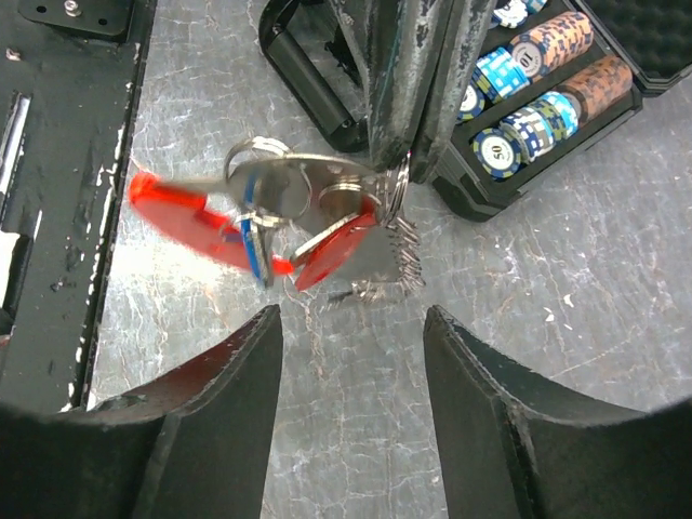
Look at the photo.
Of the spot at [426, 430] and the spot at [355, 96], which one is farther from the camera?
Answer: The spot at [355, 96]
Does the spot at [45, 125] appear deeper in the image than the spot at [363, 109]? (Y/N)
Answer: N
i need the depth for the spot at [13, 133]
No need to be exact.
Answer: 31 cm
What's the distance to the spot at [235, 98] from the camera position? No need to be exact.
Answer: 36 cm
